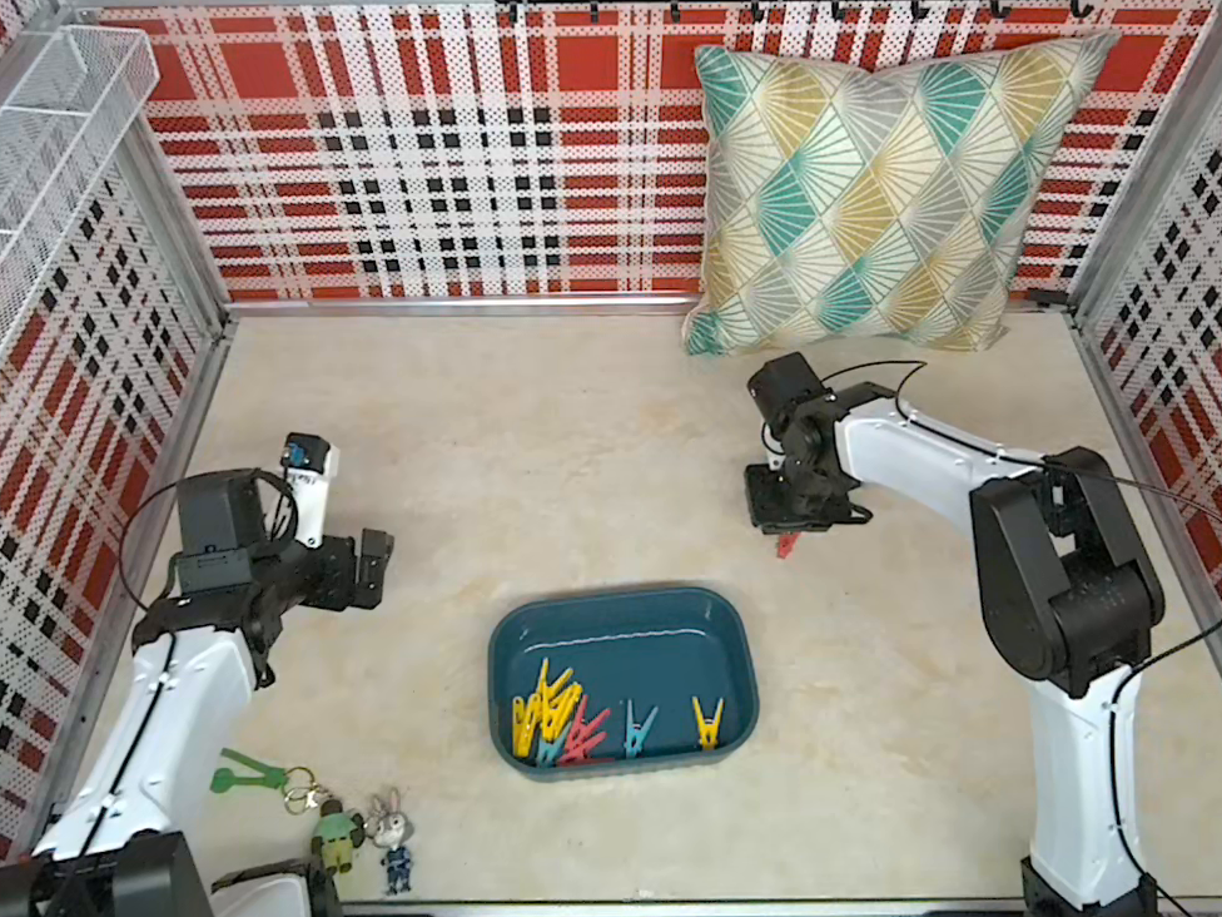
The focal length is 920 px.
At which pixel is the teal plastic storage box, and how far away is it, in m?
(693, 640), 0.933 m
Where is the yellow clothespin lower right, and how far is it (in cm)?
(708, 728), 86.6 cm
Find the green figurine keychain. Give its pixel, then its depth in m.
(342, 831), 0.807 m
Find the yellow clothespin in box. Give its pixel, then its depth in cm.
(547, 710), 86.7 cm
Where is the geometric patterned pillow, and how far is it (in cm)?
(887, 203), 95.6 cm
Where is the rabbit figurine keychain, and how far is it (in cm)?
(391, 829), 79.8 cm
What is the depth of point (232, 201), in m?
1.160
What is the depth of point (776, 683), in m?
0.911
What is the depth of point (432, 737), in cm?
88.3
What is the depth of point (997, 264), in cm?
106.8
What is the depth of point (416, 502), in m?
1.051
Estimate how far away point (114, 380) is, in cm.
105.0
